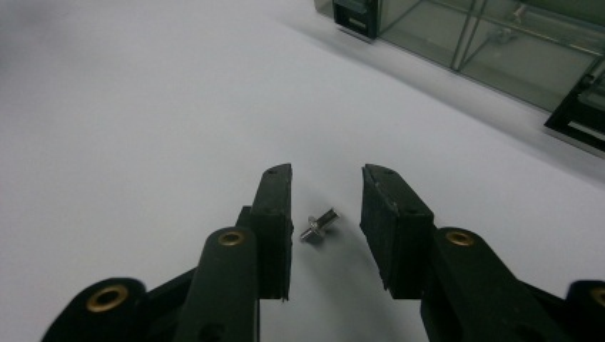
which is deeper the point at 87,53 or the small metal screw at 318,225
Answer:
The point at 87,53
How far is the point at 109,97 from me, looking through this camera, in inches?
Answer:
Roughly 6.9 inches
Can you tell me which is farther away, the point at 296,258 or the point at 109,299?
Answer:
The point at 296,258
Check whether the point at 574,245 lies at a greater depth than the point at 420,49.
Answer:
No
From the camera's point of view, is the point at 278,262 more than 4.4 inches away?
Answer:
No
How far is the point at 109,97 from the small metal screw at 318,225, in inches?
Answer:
Roughly 5.7 inches
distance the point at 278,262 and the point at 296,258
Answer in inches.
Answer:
Roughly 1.8 inches
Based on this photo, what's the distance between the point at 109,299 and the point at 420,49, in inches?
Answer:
Roughly 6.5 inches
